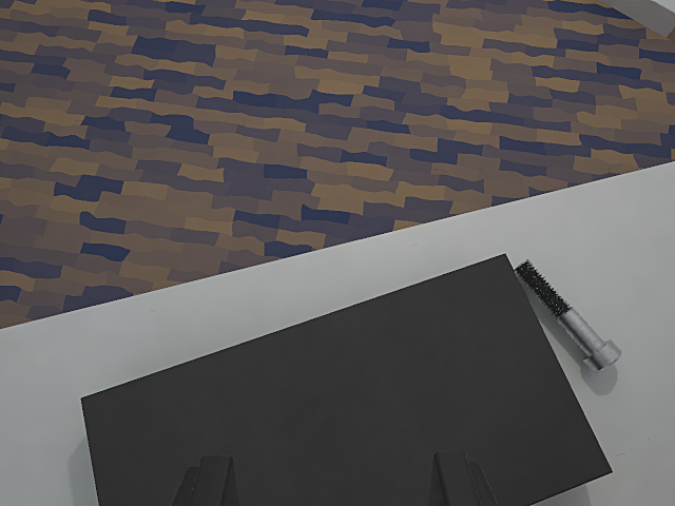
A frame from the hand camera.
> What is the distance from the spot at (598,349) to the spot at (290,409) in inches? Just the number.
6.5
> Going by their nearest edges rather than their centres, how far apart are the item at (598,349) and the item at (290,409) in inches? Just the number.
0.4
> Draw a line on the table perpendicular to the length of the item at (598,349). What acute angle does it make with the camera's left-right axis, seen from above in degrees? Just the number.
35
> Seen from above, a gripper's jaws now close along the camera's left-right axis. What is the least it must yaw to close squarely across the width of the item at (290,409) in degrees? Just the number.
71
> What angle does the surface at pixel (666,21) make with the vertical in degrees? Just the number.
0
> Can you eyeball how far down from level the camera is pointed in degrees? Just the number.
70
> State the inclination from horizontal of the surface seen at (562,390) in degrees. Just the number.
0
